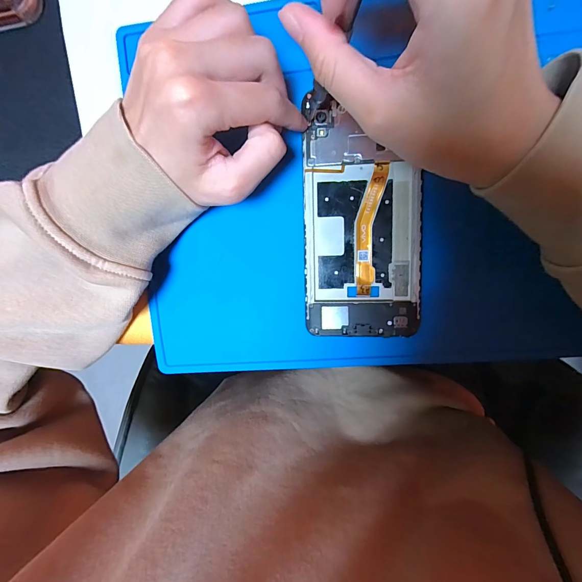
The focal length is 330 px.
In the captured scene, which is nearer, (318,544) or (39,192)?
(39,192)

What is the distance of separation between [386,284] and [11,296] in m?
0.22

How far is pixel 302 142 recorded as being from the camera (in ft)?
0.66

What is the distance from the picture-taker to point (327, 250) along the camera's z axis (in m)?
0.21

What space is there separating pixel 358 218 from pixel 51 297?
18.8 cm

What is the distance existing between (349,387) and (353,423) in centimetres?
4.0

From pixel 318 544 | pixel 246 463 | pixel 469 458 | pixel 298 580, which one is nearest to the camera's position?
pixel 298 580

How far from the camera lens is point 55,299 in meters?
0.19

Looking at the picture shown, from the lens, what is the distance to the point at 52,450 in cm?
23.7

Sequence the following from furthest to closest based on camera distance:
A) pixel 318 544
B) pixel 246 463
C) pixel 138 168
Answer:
pixel 246 463, pixel 318 544, pixel 138 168

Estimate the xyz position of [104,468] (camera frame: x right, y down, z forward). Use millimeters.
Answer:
(-155, 147, 272)

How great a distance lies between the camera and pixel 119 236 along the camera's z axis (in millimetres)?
184

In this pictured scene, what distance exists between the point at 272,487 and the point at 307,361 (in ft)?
0.37

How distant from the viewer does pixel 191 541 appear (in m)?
0.19

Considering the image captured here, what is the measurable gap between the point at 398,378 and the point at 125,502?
0.29 m

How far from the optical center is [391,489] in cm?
29.0

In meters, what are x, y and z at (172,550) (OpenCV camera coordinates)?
(-0.066, 0.143, 0.181)

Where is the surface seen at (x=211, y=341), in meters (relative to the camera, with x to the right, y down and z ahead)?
(-0.057, 0.036, 0.233)

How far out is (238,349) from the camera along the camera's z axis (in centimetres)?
23.3

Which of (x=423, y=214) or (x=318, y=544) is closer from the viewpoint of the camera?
(x=423, y=214)

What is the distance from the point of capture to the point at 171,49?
135 millimetres

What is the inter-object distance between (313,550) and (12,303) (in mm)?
241

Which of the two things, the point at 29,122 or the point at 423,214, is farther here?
the point at 29,122
